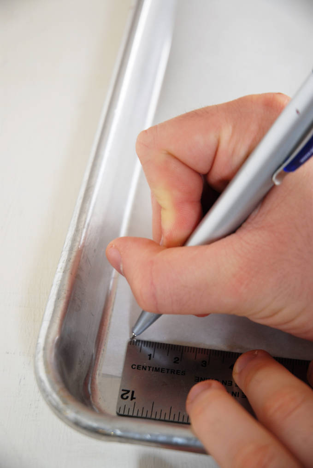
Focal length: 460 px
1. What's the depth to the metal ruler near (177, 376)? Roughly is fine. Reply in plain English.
The estimated depth of the metal ruler near (177, 376) from the camera is 7 inches.
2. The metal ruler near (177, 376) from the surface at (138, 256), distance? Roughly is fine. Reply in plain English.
Straight-line distance, the metal ruler near (177, 376) to the surface at (138, 256): 2 inches.
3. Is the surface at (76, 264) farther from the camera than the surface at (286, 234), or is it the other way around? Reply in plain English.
Comparing how far the surface at (76, 264) and the surface at (286, 234) are from the camera, the farther is the surface at (76, 264).
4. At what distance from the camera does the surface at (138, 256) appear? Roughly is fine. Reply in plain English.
The depth of the surface at (138, 256) is 6 inches.
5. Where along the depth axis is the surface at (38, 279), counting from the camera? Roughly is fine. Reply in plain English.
The surface at (38, 279) has a depth from the camera of 7 inches.
